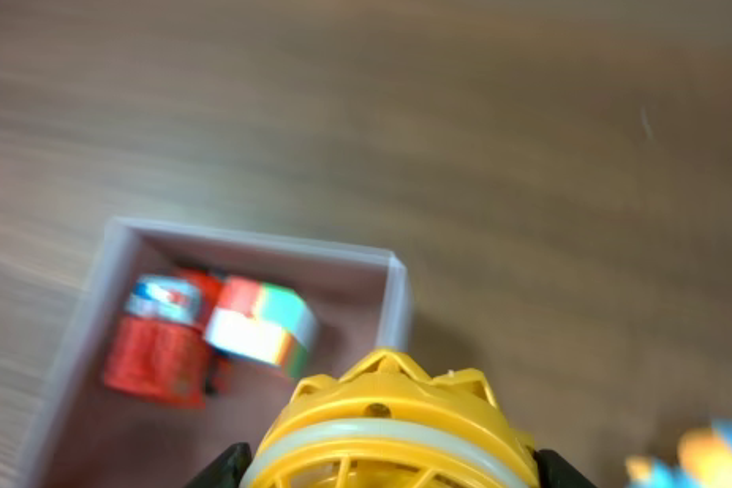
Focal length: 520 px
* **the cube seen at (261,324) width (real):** 2.7 in.
